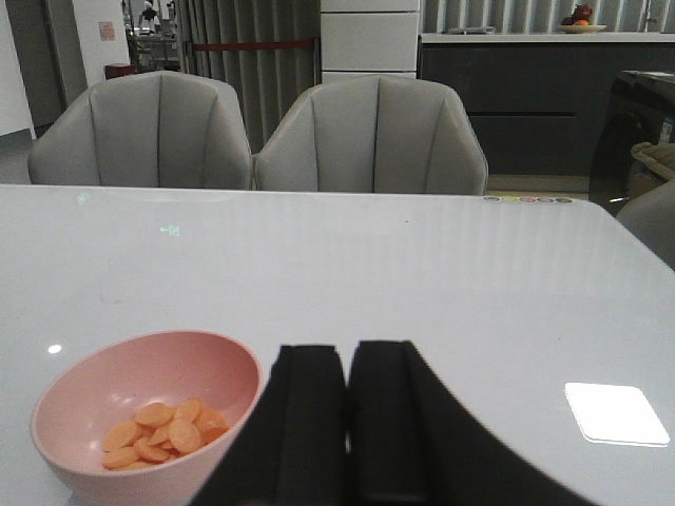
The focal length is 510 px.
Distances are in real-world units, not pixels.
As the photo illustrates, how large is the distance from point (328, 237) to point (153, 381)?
0.36 m

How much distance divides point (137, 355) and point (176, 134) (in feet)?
2.95

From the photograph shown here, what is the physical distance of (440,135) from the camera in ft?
3.49

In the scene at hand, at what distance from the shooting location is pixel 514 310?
51.4 cm

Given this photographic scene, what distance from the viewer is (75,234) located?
0.72 m

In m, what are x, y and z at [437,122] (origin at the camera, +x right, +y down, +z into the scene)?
(0.198, -0.248, 1.074)

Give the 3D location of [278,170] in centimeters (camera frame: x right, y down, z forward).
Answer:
(-13.2, -15.1, 108.3)

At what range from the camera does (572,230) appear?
2.315 feet

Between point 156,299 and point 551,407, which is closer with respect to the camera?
point 551,407

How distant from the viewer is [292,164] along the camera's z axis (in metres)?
1.10

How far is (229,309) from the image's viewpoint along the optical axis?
523 mm

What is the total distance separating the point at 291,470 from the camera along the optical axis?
0.239 ft

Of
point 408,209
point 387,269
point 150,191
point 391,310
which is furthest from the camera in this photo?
point 150,191

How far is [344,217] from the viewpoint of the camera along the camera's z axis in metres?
0.77

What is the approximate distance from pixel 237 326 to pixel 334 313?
9.5 cm

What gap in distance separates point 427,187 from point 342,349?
690mm

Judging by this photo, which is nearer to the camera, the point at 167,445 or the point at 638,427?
the point at 167,445

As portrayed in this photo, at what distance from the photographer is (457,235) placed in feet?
2.28

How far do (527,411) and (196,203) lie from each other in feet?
2.01

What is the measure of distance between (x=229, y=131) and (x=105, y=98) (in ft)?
0.99

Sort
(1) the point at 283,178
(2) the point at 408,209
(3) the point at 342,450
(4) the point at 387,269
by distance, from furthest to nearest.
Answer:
(1) the point at 283,178 → (2) the point at 408,209 → (4) the point at 387,269 → (3) the point at 342,450

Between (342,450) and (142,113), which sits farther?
(142,113)

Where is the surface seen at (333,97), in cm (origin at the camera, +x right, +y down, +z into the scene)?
(-1.7, -31.6, 112.9)
